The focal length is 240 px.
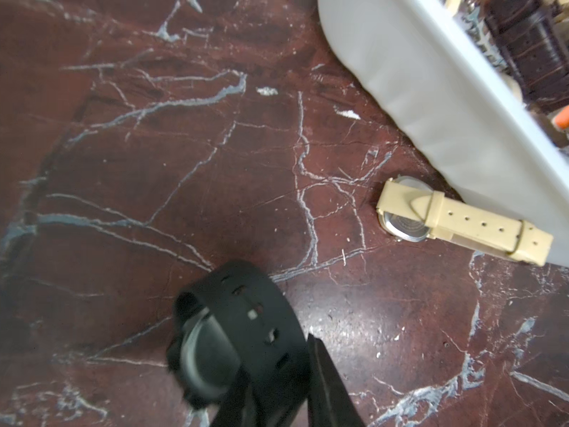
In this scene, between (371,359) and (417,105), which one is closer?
(417,105)

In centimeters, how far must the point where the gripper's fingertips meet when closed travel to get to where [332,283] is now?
5.5

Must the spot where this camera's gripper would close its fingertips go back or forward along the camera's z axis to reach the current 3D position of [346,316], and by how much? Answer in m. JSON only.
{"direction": "forward", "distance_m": 0.047}

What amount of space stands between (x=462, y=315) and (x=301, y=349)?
5.53 inches

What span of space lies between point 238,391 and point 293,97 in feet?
0.43

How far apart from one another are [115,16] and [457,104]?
16.5 cm

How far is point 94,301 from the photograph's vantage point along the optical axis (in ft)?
0.39

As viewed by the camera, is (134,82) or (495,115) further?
(134,82)

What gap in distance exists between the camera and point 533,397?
6.63 inches

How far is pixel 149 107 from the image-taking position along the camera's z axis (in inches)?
4.82

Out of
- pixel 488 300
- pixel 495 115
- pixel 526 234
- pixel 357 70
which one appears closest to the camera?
pixel 495 115

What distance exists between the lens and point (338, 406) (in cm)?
6.2

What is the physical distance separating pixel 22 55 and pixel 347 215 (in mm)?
179

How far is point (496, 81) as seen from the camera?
80mm

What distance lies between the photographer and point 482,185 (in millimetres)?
124

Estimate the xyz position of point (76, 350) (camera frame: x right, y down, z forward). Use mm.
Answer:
(-102, 63, 117)

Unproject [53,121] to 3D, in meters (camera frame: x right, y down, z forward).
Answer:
(-0.111, -0.042, 0.115)

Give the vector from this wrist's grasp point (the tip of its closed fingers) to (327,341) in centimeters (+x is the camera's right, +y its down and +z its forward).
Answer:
(2.5, 2.0, 4.5)

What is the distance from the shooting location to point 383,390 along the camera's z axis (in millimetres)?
147

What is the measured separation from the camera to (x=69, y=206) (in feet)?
0.38

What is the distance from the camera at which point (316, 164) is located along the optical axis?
139mm

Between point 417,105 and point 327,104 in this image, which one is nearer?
point 417,105

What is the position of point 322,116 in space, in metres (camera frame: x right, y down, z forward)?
(0.022, -0.053, 0.139)

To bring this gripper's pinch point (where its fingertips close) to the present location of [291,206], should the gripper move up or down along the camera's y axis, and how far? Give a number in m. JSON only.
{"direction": "up", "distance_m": 0.054}

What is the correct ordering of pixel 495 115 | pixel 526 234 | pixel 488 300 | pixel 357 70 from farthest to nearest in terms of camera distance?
pixel 488 300
pixel 357 70
pixel 526 234
pixel 495 115

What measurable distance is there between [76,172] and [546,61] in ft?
0.76

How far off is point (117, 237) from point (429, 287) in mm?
183
